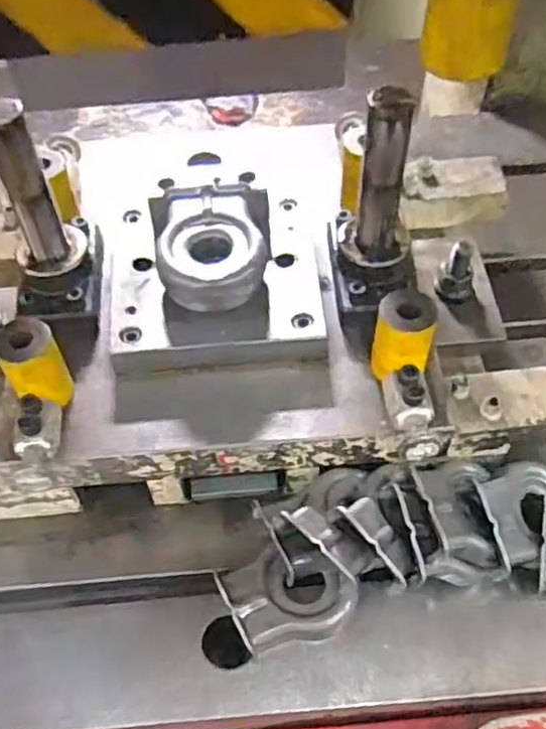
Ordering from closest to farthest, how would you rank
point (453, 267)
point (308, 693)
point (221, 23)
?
point (221, 23) < point (308, 693) < point (453, 267)

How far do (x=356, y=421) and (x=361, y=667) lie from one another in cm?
22.2

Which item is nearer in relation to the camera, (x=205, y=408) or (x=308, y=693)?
(x=308, y=693)

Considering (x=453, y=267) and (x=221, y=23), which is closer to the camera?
(x=221, y=23)

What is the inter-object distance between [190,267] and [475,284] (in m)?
0.309

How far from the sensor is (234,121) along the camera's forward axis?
1580mm

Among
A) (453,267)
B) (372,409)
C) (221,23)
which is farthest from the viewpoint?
(453,267)

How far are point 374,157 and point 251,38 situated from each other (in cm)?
19.0

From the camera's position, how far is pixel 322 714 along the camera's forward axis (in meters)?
0.549

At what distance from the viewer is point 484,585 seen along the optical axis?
2.036ft

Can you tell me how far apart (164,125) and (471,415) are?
43.71 inches

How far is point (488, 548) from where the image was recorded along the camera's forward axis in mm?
583

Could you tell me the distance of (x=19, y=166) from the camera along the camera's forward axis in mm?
633

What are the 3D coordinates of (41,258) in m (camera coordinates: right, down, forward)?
(-0.220, -0.091, 0.698)

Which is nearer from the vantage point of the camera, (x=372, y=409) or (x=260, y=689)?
(x=260, y=689)

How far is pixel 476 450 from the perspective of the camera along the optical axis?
0.645m

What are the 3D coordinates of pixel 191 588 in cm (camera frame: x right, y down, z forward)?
(-7.6, 21.3, 61.5)

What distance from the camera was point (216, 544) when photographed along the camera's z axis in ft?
2.160

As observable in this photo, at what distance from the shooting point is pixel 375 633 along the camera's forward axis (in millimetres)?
589

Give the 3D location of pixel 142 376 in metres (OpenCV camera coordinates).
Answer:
(-0.120, 0.018, 0.648)

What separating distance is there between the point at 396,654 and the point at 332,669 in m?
0.060

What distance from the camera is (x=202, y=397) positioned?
664mm

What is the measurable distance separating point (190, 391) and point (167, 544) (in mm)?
155
